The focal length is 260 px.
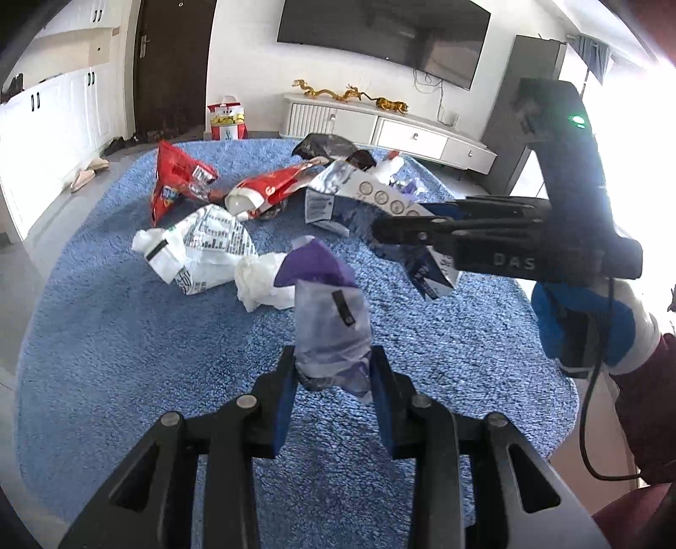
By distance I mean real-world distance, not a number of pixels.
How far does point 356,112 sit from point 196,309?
5.711 ft

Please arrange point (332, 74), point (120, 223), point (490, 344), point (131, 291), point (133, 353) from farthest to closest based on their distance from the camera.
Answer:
point (332, 74) → point (120, 223) → point (490, 344) → point (131, 291) → point (133, 353)

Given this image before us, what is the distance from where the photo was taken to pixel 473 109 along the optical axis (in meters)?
1.681

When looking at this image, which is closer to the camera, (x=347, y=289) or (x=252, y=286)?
(x=347, y=289)

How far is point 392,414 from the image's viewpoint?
7.3 centimetres

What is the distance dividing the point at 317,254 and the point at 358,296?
25 millimetres

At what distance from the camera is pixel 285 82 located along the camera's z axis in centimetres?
139.6

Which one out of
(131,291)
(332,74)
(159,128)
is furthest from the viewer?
(159,128)

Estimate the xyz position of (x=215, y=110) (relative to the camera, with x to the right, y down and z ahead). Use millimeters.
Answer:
(-812, -1197, 1342)

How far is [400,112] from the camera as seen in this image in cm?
160.3

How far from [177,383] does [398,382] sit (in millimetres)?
146

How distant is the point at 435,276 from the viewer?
136 millimetres

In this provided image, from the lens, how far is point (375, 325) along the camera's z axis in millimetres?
211

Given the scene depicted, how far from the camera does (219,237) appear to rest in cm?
21.6

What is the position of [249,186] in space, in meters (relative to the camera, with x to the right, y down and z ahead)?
(-0.091, -0.106, 0.253)

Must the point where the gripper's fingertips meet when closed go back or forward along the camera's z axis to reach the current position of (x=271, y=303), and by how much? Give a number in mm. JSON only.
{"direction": "forward", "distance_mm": 72}

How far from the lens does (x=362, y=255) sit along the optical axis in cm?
26.6

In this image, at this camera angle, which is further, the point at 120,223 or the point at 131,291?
the point at 120,223

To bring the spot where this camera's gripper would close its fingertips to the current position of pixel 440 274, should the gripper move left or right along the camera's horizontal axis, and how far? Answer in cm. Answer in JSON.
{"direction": "right", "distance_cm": 5.8}

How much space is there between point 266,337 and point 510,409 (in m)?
0.215

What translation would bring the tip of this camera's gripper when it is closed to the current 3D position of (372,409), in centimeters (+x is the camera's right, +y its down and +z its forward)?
(2.6, 5.0, 3.1)

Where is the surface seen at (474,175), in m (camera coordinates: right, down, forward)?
(1.330, -1.041, 2.062)

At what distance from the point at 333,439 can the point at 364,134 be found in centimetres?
185.6

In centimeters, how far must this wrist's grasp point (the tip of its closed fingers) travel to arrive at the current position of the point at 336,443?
6.6

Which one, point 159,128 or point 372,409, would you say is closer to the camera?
point 372,409

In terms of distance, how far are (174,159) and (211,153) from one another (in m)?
0.205

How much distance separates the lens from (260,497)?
0.111 m
